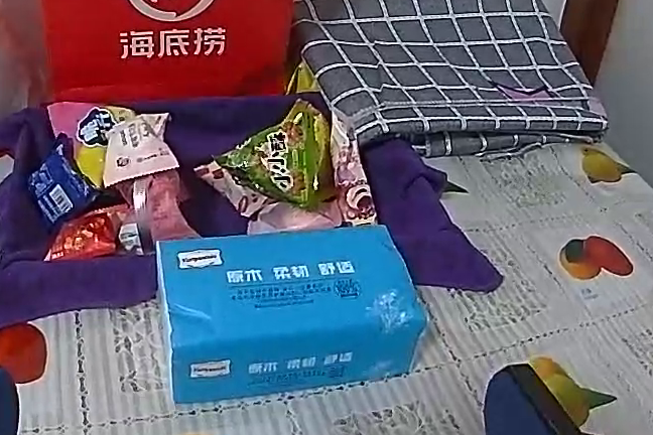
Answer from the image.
Is the blue tissue pack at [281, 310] too big across to fit between gripper fingers set to 1.9 inches?
yes
Left or right: which way does the blue tissue pack travel to reach the purple towel at [23, 288] in this shot?
left
